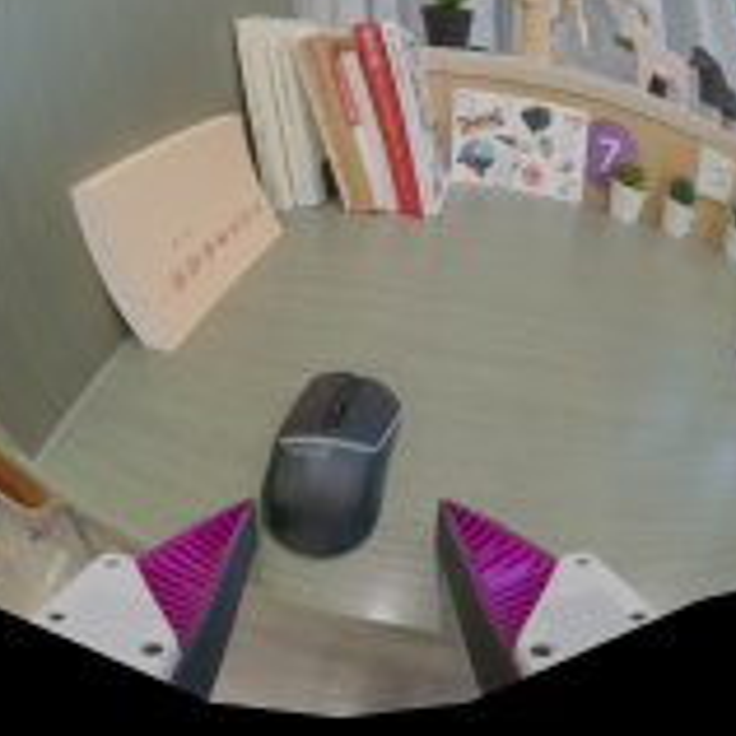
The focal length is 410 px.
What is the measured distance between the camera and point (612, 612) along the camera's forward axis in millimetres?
69

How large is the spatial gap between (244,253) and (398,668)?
96.3 centimetres

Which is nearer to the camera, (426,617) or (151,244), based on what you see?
(426,617)

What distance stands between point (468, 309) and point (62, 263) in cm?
31.5

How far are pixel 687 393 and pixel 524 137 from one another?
0.43 metres

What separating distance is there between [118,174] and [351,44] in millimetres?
285

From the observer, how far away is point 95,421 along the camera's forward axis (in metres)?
0.24

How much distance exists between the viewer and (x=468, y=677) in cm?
75.7

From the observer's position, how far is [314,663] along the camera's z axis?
0.80 meters

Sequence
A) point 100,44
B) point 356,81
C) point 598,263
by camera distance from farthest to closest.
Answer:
point 598,263, point 356,81, point 100,44

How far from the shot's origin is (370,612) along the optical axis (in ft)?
0.55

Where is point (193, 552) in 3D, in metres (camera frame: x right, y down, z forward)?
(-0.053, 0.058, 0.110)

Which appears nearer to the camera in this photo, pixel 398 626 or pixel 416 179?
pixel 398 626

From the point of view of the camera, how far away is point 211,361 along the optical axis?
288 mm

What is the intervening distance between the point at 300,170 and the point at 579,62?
0.55 m

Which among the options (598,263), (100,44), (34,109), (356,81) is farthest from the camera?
(598,263)

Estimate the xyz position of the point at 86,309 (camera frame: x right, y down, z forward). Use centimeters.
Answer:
(-21.2, -4.2, 25.2)

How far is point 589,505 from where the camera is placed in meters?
0.20

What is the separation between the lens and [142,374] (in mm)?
278

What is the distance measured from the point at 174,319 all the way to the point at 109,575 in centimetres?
25.1

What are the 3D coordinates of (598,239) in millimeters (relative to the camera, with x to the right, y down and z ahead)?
(291, -154, 431)

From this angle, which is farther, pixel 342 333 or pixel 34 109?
pixel 342 333

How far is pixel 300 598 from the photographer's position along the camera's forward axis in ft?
0.56
